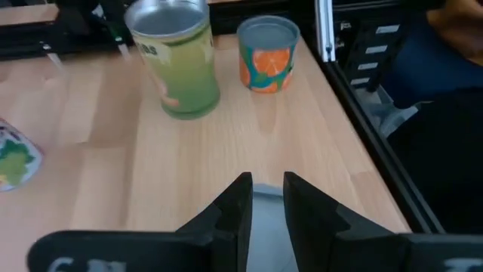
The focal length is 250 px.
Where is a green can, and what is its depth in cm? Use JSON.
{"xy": [177, 60], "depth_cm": 20.1}
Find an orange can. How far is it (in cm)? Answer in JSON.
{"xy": [269, 53], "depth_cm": 23.8}
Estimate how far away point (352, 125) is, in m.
0.32
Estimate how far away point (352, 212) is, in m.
0.07
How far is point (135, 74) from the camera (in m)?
0.37
